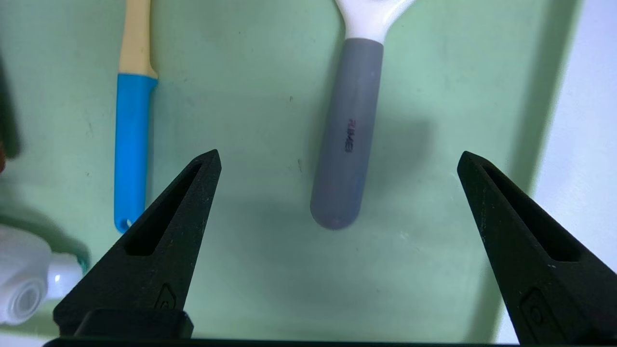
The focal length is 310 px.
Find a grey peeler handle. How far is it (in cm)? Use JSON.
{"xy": [348, 135], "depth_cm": 14.2}
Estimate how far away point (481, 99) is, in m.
0.150
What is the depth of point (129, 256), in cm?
7.6
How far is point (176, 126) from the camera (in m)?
0.163
